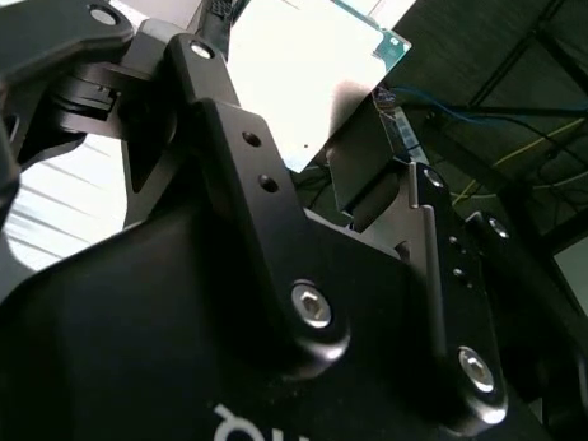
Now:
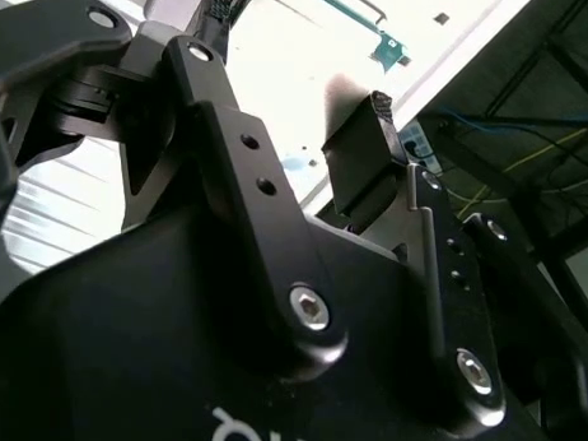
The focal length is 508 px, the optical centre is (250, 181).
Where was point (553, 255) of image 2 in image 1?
[542, 251]
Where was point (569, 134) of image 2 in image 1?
[560, 127]
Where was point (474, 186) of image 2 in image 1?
[462, 181]
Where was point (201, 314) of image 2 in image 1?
on the gripper
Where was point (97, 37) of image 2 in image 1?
on the gripper
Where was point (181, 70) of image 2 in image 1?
on the gripper
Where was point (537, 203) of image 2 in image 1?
[528, 198]
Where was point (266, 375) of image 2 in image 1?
on the gripper
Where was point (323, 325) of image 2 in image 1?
on the gripper
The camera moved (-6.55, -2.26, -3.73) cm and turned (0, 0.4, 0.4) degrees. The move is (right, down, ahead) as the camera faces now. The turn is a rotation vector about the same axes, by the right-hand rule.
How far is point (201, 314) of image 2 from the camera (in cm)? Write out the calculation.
Same point in image 1: it moves with the camera, so can't triangulate
Depth ≈ 7.0 cm
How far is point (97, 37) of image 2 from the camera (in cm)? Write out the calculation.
Same point in image 1: it moves with the camera, so can't triangulate
Depth ≈ 10.0 cm
